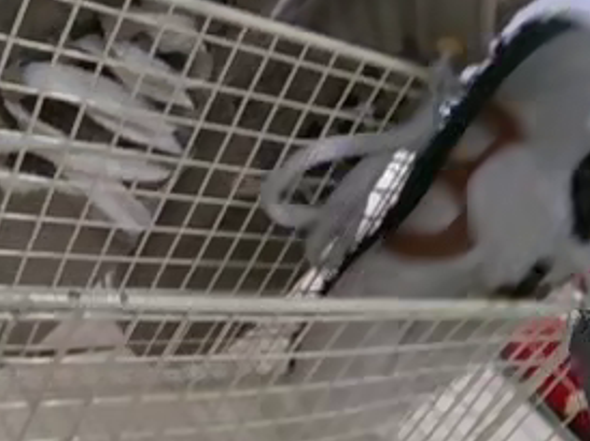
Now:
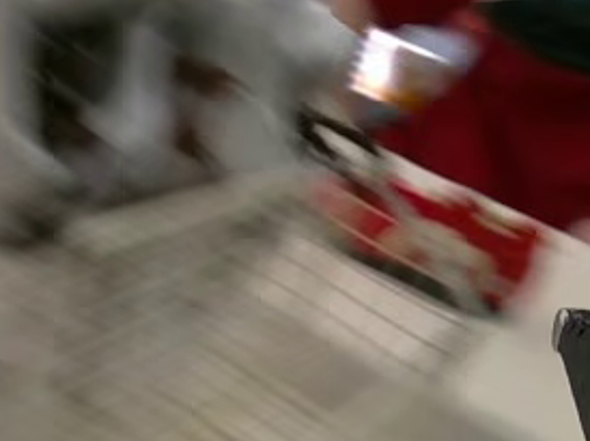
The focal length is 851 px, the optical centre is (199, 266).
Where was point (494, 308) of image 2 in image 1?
out of view
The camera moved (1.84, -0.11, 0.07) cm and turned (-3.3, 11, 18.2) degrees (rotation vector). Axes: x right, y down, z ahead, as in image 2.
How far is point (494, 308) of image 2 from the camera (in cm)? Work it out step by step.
Same point in image 1: out of view, so can't triangulate
Depth ~ 52.5 cm
